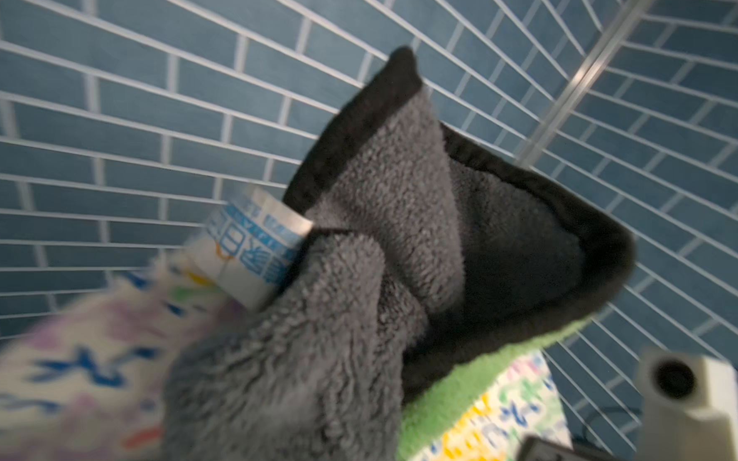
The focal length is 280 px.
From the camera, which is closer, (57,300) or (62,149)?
(62,149)

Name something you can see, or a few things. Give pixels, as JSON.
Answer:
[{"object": "cloth", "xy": [356, 325]}]

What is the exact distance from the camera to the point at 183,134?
12.23 inches

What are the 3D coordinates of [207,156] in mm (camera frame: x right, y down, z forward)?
(-199, -84, 338)

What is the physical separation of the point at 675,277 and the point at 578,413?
320 mm

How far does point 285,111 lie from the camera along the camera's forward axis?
355mm

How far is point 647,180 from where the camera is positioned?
1.784 ft

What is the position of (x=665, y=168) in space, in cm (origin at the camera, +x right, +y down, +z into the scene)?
(53.4, -10.4, 52.9)

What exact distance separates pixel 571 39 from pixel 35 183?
792mm

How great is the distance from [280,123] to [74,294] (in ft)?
1.134

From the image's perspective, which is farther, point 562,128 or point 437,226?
point 562,128

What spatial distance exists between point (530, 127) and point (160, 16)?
66.8cm

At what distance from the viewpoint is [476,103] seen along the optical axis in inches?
19.97

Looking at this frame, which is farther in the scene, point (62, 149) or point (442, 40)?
point (442, 40)

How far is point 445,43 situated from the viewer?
0.411 meters

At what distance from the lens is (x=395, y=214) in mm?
70

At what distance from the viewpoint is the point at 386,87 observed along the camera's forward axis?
0.225 ft

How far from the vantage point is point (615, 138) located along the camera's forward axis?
58.6 centimetres
